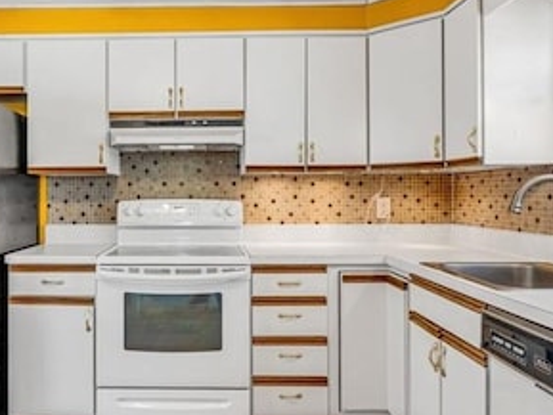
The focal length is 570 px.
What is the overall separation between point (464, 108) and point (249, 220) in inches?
52.2

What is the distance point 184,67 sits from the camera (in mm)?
3165

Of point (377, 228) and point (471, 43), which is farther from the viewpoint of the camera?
point (377, 228)

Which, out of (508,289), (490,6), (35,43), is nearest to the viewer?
(508,289)

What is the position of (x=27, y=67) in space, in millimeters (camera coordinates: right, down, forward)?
(-1425, -800, 3069)

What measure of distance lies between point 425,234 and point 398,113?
2.60ft

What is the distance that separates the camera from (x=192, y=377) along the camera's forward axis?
2.79 metres

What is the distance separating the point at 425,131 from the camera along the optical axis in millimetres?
3088

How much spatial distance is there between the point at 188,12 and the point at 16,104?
117 cm

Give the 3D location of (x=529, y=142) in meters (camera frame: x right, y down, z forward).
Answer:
(1.07, -0.29, 2.67)

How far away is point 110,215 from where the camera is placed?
3359 mm

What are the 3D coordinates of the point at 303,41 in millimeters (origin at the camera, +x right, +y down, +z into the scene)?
(134, -939, 3242)

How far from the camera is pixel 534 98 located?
267cm

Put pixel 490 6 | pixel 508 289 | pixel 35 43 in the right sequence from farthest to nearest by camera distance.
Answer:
pixel 35 43 → pixel 490 6 → pixel 508 289

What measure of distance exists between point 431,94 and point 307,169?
2.44 ft

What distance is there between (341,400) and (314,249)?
780 millimetres

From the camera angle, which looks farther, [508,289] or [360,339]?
[360,339]

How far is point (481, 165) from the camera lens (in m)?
2.75

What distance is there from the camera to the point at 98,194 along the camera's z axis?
335cm

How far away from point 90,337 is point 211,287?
654mm

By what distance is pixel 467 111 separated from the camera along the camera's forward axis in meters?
2.79

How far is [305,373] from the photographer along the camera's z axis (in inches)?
115

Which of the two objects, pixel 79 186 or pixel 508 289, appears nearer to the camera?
pixel 508 289
